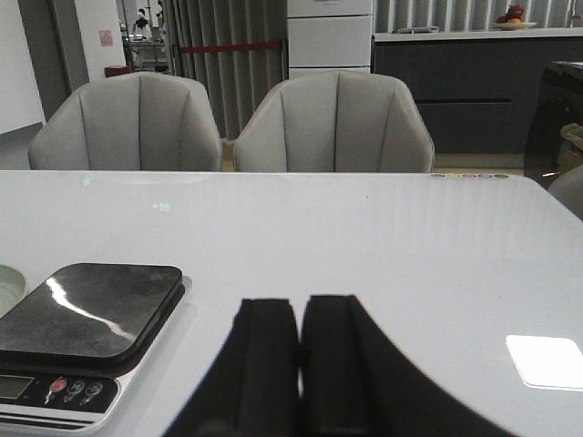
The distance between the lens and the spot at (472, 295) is 18.7 inches.
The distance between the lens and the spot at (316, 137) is 45.5 inches.
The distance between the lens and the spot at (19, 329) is 15.1 inches.
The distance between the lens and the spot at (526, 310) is 17.6 inches.
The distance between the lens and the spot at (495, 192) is 29.5 inches.
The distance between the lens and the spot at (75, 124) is 45.9 inches.
